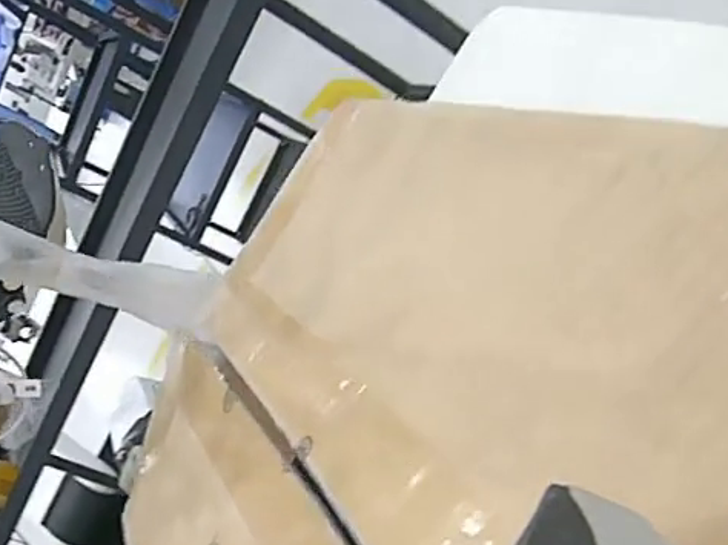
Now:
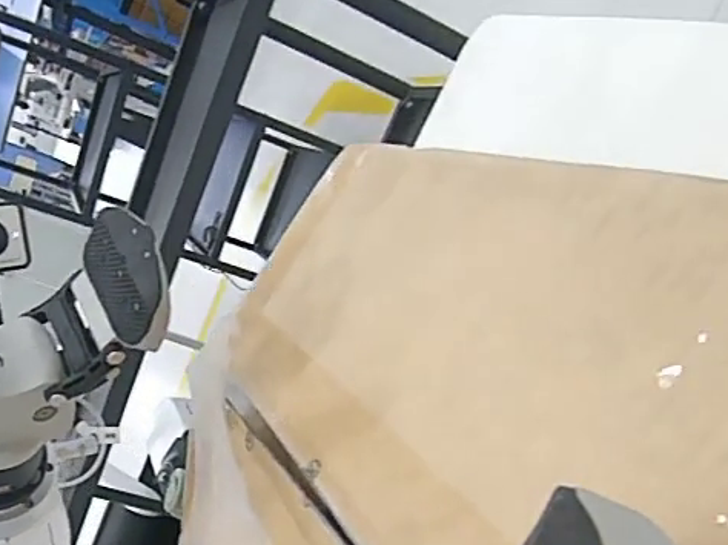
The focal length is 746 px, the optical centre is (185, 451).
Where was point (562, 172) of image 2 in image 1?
[569, 127]
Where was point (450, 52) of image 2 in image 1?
[452, 46]
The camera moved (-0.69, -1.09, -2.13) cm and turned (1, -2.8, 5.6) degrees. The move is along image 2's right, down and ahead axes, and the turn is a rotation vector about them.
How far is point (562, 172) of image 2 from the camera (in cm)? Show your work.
Same point in image 1: (569, 127)
Lens distortion: too large to triangulate
Depth by eye ≈ 19.6 cm
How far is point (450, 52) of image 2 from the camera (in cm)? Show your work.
Same point in image 1: (452, 46)
Lens distortion: too large to triangulate
Depth by eye ≈ 71.8 cm
